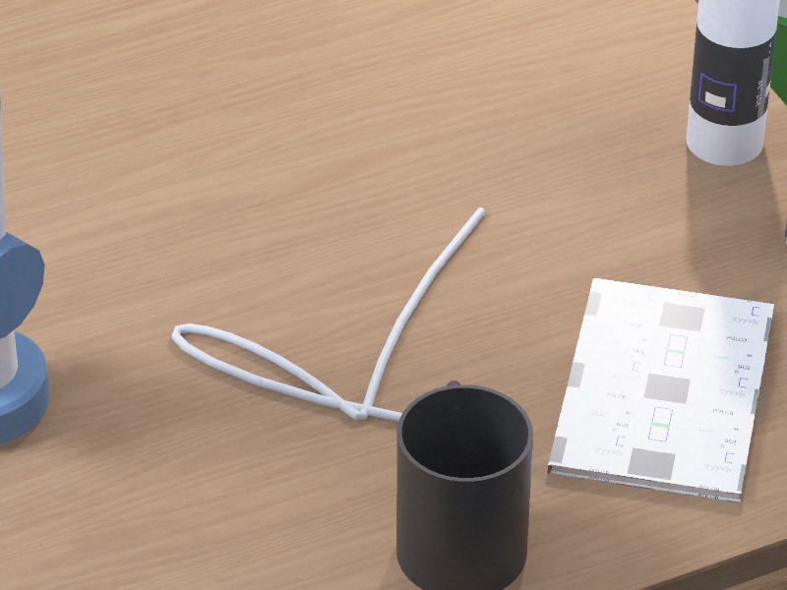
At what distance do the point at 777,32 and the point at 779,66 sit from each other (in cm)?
4.4

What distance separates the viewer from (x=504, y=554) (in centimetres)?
198.9

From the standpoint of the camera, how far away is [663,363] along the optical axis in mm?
2159

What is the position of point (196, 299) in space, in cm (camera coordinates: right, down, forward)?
(-14.5, 0.3, 222.0)

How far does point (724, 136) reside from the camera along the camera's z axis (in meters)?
2.314

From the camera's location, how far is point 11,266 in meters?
2.025

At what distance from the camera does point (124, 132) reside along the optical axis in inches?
92.92

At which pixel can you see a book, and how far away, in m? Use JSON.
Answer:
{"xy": [663, 390], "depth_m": 2.139}

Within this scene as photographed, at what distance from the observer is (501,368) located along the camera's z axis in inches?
85.34

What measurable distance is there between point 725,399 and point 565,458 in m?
0.129

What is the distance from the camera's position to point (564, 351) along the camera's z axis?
2.181 meters

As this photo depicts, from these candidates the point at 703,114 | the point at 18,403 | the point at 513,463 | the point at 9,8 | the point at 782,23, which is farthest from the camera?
the point at 782,23

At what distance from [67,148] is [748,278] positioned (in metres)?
0.536

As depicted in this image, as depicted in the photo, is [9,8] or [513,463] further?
[9,8]

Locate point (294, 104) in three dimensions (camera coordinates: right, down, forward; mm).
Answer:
(-78, -150, 2386)

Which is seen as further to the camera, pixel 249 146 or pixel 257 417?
pixel 249 146

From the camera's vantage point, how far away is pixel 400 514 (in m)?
1.992

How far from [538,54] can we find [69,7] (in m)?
0.387
